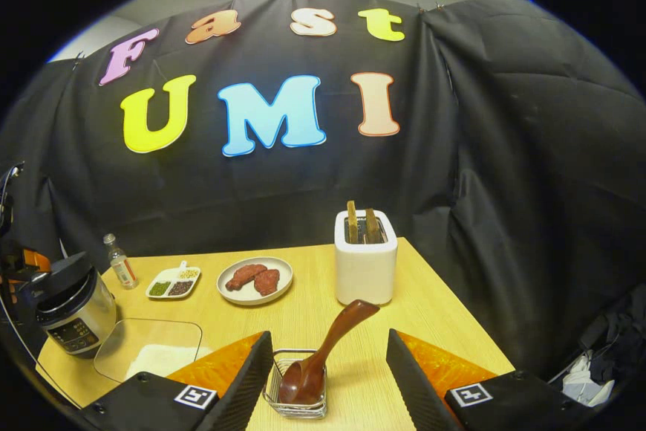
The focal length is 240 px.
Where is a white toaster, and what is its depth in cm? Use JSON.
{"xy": [365, 266], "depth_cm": 45.1}
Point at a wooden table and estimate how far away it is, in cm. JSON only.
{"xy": [431, 313], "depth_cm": 44.6}
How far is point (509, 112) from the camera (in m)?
0.550
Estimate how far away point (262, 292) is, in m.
0.543
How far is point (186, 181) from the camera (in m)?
0.727
